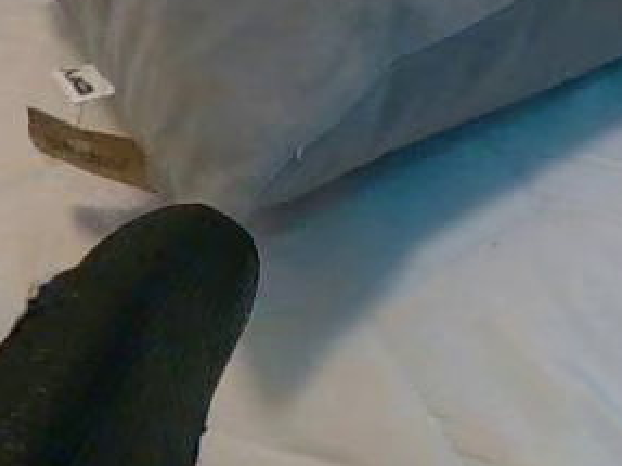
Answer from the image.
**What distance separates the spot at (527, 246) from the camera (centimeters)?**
About 33.6 cm

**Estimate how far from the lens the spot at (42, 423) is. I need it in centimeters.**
About 6.6 cm

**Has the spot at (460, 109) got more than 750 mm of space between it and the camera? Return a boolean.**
False

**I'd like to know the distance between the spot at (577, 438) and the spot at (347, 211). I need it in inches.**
About 5.0 in

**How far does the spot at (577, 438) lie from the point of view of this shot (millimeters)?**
About 291 mm

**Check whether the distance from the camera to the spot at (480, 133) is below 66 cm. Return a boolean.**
True

